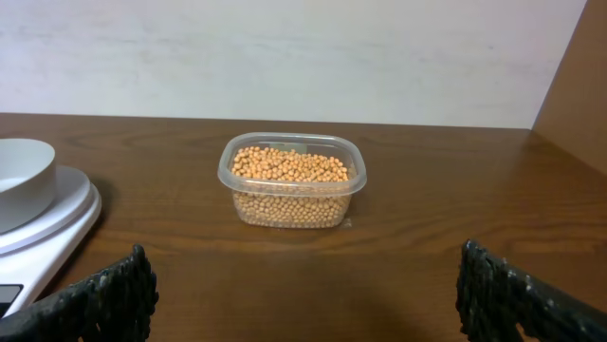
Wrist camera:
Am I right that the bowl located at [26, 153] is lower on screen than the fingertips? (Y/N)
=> N
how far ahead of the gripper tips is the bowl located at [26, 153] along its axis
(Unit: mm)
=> 224 mm
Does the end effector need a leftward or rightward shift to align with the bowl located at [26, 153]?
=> Left
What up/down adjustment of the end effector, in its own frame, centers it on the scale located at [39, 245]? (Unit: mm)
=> Down 107 mm
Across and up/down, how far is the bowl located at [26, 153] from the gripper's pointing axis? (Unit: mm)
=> Left 290 mm, down 47 mm
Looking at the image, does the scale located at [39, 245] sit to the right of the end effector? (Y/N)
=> N
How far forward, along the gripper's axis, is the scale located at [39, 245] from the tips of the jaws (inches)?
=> 6 in
